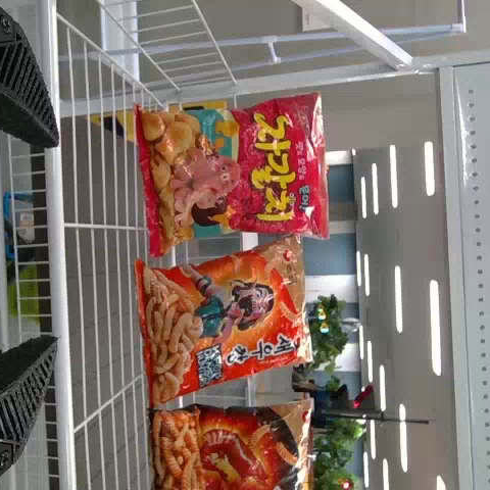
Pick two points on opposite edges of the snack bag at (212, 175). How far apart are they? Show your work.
Physical size ≈ 21.4 cm
Opposite edges: (143, 182), (325, 166)
Size in the image = sqrt((325 - 143)^2 + (182 - 166)^2) = 183 px
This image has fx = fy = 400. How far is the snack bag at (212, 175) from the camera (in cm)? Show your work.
Depth = focal length * physical size / size in the image = 400 * 21.4 / 183 = 46.8 cm
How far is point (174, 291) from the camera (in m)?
0.430
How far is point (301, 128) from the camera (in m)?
0.458
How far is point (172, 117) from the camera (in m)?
0.439
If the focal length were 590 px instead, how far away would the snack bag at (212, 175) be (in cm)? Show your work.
Depth = focal length * physical size / size in the image = 590 * 21.4 / 183 = 69.0 cm
